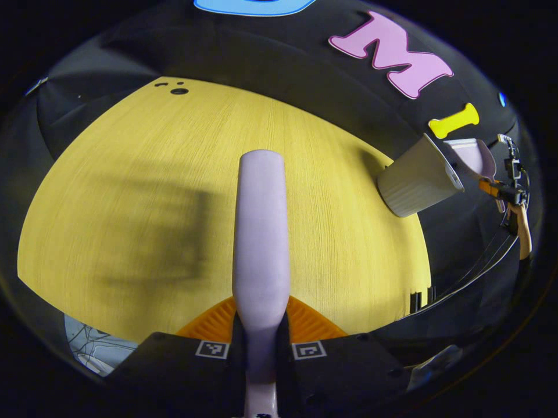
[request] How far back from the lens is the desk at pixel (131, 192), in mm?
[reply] 221 mm
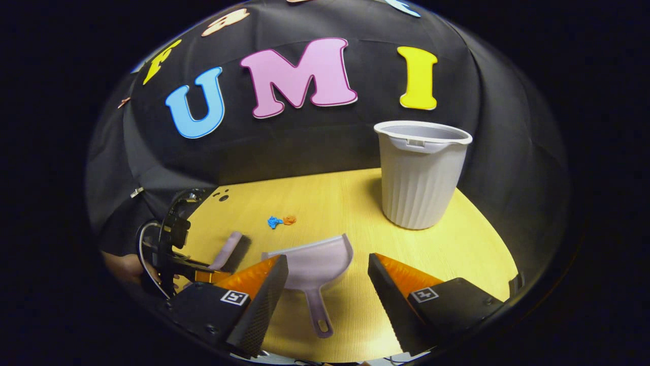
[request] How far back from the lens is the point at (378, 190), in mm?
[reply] 557 mm
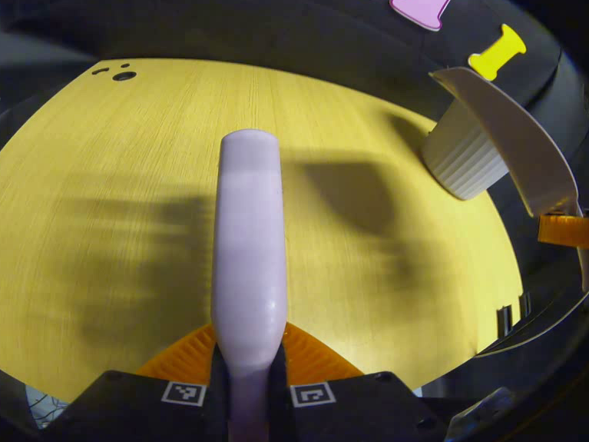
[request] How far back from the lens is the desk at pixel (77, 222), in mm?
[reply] 189 mm
